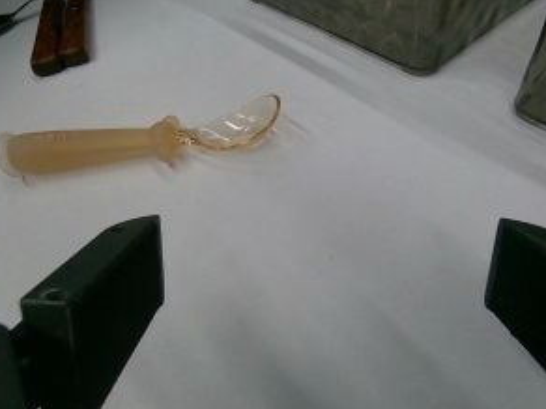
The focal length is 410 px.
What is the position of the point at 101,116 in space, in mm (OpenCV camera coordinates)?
(-91, -47, 218)

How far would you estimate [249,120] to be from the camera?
0.199 meters

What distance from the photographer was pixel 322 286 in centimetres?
14.0

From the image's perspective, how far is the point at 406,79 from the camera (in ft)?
0.666

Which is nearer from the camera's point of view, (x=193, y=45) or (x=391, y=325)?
(x=391, y=325)

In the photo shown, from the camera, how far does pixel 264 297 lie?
0.141m

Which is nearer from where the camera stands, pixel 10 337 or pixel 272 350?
pixel 10 337

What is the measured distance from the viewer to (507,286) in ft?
0.281

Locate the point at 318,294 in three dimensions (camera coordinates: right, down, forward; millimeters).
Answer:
(16, 31, 139)

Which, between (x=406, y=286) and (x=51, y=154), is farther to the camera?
(x=51, y=154)

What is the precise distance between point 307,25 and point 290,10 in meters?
0.015

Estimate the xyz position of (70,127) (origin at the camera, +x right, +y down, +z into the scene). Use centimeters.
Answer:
(-10.7, -4.0, 21.6)

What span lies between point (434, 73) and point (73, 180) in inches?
7.22

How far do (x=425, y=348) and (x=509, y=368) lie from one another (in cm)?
2.4

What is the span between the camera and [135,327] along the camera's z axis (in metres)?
0.080

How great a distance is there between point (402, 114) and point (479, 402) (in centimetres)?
12.4

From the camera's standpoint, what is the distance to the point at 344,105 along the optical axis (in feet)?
0.646

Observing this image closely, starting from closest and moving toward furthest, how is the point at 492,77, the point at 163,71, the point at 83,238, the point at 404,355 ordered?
the point at 404,355 → the point at 83,238 → the point at 492,77 → the point at 163,71

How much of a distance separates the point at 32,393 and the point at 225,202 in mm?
112

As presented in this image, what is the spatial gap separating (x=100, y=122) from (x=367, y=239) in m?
0.153

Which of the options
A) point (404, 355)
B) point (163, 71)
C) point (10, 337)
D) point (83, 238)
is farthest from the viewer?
point (163, 71)

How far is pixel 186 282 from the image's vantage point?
0.149 m

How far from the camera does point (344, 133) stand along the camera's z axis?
0.608 feet
